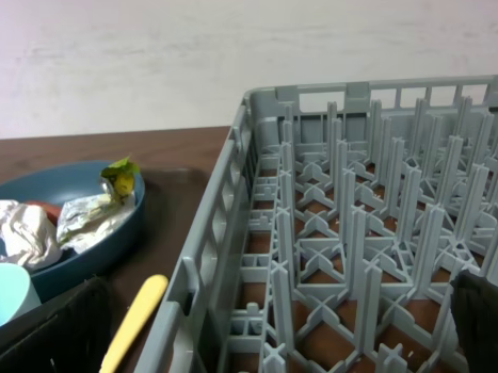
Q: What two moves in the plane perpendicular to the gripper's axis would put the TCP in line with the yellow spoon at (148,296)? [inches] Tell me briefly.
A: Move 4.3 inches to the left and 5.6 inches down.
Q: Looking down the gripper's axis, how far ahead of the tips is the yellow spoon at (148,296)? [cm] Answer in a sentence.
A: The axial distance from the jaws to the yellow spoon at (148,296) is 15.2 centimetres.
